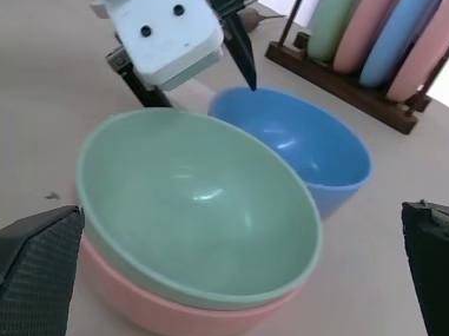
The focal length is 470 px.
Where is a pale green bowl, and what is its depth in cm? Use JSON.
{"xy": [195, 205], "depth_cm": 30.4}
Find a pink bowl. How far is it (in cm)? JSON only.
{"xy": [183, 314], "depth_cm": 20.6}
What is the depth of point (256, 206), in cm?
29.9
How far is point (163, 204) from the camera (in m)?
0.295
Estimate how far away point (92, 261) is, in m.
0.212
